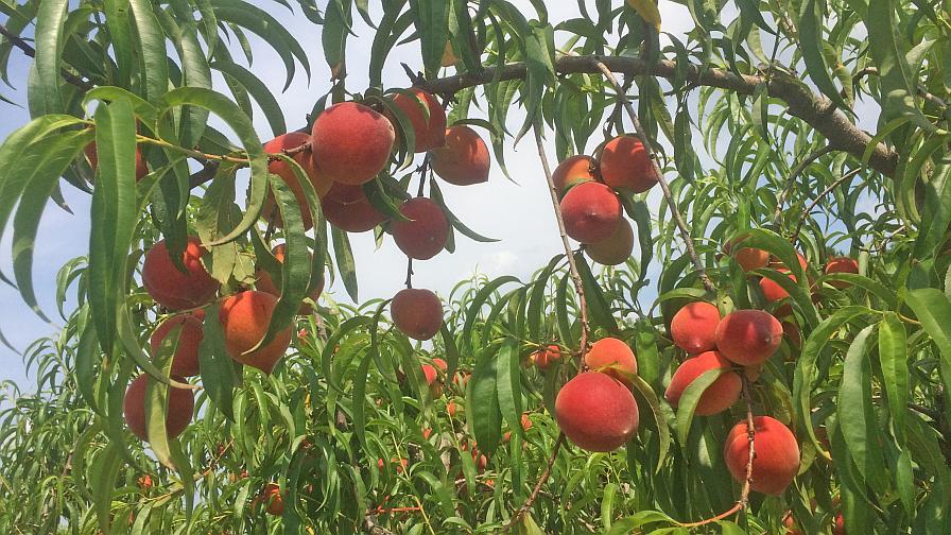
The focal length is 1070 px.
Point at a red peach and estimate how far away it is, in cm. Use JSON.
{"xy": [351, 142], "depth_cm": 85.1}
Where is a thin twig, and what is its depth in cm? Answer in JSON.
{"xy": [660, 176], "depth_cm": 96.8}
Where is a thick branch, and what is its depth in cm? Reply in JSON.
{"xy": [708, 78], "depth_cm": 120.2}
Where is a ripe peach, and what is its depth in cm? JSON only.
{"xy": [292, 177], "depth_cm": 84.2}
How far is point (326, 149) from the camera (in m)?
0.850
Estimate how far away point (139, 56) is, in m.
0.758
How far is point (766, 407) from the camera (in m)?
1.020
